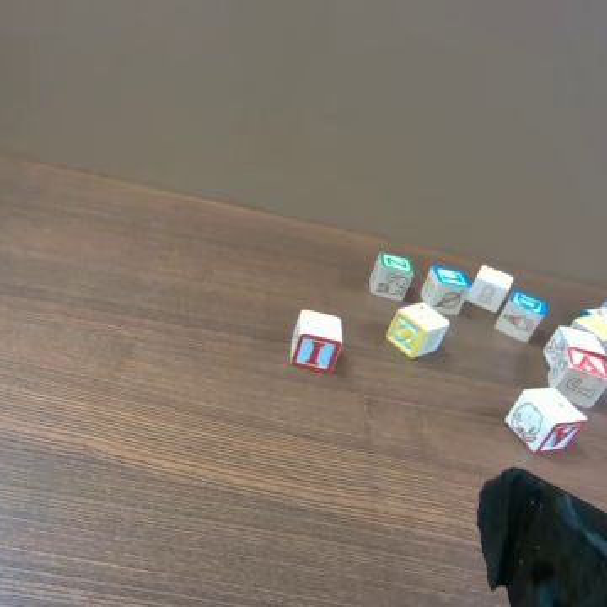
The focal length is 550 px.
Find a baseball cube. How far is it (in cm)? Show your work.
Location: (415, 334)
Edge pixels: (395, 315), (440, 345)
Size in pixels = √((440 - 395)² + (345 - 315)²) = 54 px
Physical size ≈ 4.2 cm
Distance = focal length × physical size / size in pixels = 550 × 4.2 / 54 = 42.8 cm
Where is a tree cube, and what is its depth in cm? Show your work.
Location: (545, 420)
Edge pixels: (520, 397), (570, 444)
Size in pixels = √((570 - 520)² + (444 - 397)²) = 69 px
Physical size ≈ 4.4 cm
Distance = focal length × physical size / size in pixels = 550 × 4.4 / 69 = 35.1 cm
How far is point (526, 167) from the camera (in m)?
0.563
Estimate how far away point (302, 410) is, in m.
0.356
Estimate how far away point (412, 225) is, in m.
0.610
